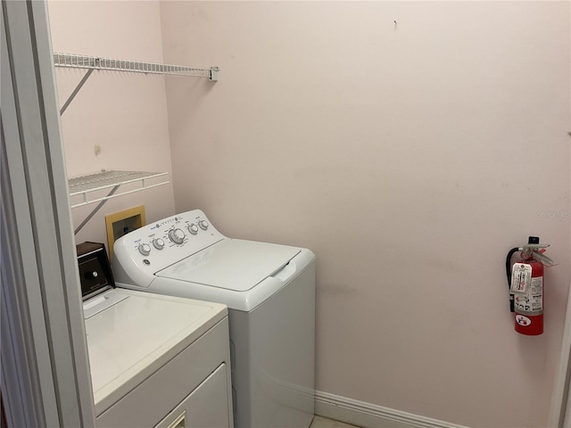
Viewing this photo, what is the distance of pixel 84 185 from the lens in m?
1.52

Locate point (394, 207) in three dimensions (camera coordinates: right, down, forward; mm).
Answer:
(450, -28, 1888)

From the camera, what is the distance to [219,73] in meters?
2.05

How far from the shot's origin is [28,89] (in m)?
0.56

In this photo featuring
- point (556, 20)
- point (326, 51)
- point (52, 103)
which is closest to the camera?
point (52, 103)

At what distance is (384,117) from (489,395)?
1.23m

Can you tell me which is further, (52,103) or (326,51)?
(326,51)

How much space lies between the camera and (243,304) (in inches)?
59.4

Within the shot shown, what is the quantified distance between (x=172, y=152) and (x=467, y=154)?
4.40 ft

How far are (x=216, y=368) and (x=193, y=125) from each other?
3.84ft

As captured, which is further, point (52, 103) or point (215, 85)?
point (215, 85)

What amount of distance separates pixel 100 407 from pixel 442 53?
158 centimetres

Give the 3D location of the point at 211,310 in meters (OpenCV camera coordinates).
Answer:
(-0.24, 0.31, 1.47)

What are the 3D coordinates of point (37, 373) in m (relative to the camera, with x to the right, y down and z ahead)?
(-0.33, 0.21, 0.61)

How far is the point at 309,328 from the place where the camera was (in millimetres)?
2023

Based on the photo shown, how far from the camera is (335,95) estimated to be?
188 cm

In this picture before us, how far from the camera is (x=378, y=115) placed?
1.84 meters

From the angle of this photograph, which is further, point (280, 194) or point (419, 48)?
point (280, 194)

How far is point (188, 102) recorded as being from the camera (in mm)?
2143

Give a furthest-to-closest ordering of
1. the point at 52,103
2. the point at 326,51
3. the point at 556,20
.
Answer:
1. the point at 326,51
2. the point at 556,20
3. the point at 52,103

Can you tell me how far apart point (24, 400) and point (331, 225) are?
152 centimetres

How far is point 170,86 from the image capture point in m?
2.16

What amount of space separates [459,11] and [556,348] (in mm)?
1318
